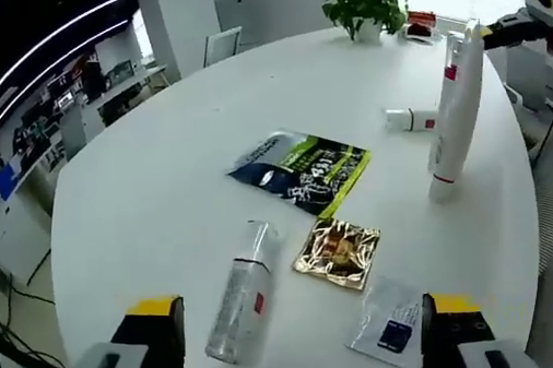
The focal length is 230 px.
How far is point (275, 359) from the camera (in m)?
0.14
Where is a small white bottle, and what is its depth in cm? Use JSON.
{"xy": [248, 288], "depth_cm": 15.8}
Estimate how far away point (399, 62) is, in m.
0.59
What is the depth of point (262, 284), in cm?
17.0
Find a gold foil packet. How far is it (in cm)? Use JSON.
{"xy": [336, 253], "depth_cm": 19.7}
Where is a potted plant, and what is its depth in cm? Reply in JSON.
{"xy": [365, 10], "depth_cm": 71.3}
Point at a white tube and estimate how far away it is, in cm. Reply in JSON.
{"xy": [457, 125], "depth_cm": 15.1}
